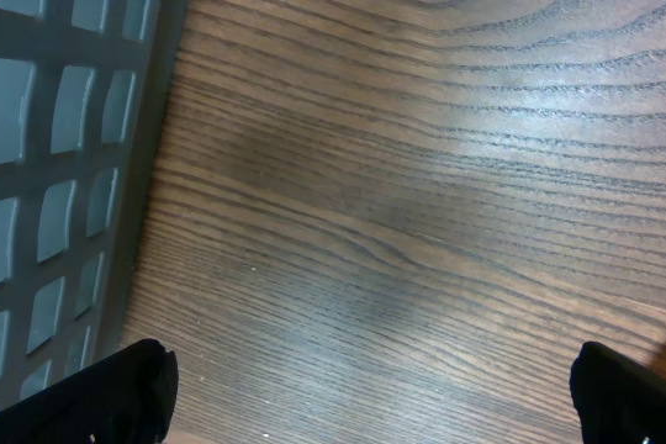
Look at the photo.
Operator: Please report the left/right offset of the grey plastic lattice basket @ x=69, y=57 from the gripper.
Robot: 7.7 cm to the left
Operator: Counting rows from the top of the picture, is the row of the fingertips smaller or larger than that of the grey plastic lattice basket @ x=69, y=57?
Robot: Larger
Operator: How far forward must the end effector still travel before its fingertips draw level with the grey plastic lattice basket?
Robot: Around 4.4 cm
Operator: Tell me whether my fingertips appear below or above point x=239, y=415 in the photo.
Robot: Above
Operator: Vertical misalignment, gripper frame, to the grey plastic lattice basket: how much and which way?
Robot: 6.5 cm up
